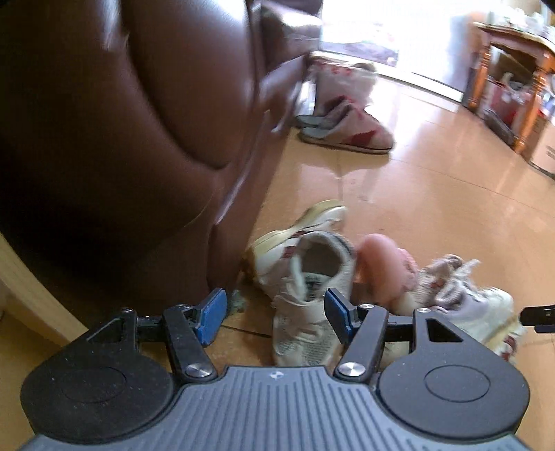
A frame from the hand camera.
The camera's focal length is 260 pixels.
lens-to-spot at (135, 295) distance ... 0.172 m.
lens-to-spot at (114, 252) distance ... 0.141 m.
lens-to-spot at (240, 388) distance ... 0.052 m.
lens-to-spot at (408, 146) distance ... 0.676 m.
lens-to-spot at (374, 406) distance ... 0.045 m.
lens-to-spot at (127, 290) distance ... 0.167 m.
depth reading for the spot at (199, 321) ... 0.094 m.
